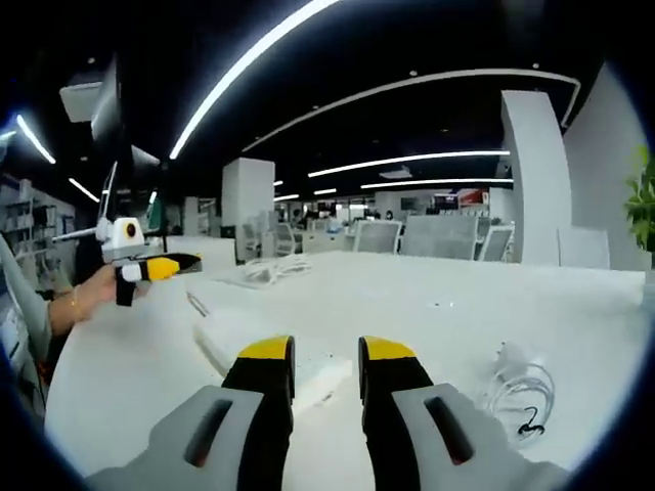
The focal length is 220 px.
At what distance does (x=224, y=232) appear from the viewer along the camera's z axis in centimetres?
455.3

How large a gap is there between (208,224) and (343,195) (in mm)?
3631

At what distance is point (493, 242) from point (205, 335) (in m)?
1.733

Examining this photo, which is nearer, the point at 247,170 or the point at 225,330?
the point at 225,330

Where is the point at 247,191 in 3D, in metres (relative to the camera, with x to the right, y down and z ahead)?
(-1.822, -1.199, 4.672)

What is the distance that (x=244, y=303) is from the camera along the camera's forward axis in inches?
16.03

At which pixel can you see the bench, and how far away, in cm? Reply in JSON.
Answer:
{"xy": [431, 306], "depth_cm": 36.2}

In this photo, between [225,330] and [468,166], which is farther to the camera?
[468,166]

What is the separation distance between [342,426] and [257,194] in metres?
5.169

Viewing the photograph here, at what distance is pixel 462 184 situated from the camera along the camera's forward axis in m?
4.087

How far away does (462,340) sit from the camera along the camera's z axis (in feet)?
0.756

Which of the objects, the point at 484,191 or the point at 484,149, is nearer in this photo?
the point at 484,149

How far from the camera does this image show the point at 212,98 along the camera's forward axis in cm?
202.4

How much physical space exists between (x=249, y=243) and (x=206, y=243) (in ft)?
8.436

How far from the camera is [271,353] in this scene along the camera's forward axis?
0.088 metres

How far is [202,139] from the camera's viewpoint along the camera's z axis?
11.711 feet

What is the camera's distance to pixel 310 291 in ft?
1.615

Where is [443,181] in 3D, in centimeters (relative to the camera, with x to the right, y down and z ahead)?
(267.1, -141.7, 427.7)
